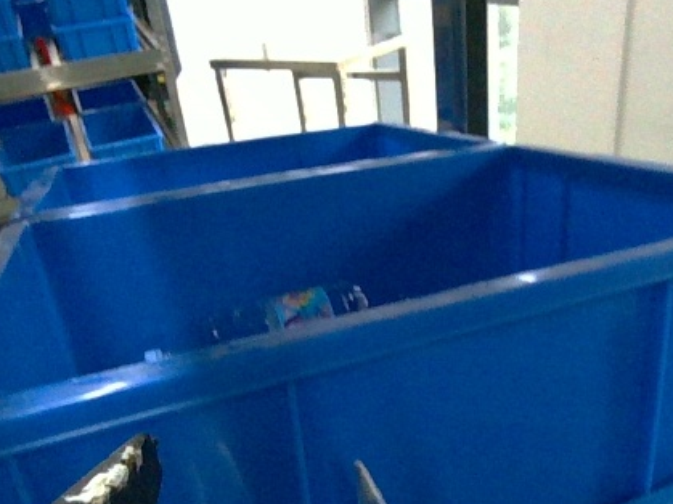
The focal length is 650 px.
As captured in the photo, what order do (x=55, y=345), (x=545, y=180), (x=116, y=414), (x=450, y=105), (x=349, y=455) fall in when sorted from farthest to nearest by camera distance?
(x=450, y=105) → (x=545, y=180) → (x=55, y=345) → (x=349, y=455) → (x=116, y=414)

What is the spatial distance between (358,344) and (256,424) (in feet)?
0.168

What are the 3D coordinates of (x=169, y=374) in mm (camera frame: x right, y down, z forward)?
(-59, 44, 232)

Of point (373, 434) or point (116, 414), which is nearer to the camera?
point (116, 414)

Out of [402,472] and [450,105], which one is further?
[450,105]

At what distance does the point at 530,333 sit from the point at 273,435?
12.4 cm

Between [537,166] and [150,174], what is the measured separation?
1.607 ft

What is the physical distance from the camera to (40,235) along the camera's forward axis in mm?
536

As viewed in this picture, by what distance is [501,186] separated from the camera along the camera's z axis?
657mm

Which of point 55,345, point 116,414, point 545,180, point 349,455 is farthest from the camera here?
point 545,180

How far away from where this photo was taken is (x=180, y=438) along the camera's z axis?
0.243m

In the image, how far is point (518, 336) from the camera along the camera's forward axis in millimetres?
287

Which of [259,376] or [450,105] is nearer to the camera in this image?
[259,376]

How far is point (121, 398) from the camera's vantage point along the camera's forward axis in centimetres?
22.7

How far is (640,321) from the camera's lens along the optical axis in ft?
1.020

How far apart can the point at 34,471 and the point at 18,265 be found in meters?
0.262

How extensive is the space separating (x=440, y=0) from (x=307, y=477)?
66.4cm

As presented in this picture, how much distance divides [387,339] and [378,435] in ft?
0.157

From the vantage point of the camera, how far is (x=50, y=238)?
53.9 centimetres

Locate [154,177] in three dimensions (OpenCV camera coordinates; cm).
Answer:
(-23.1, -9.5, 85.4)

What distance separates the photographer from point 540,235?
0.616 meters

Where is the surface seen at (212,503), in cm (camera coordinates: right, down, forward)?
(-5.0, 10.1, 25.5)

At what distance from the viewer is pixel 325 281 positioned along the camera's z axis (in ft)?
2.043
